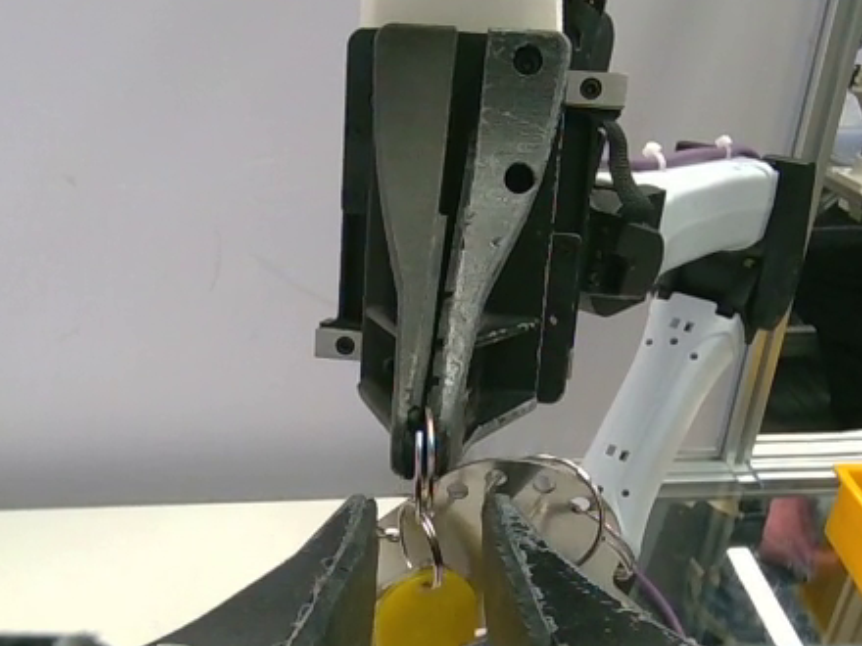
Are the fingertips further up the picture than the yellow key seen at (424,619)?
Yes.
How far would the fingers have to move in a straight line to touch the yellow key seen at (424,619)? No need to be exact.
About 5 cm.
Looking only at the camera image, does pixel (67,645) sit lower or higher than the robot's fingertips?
Lower.
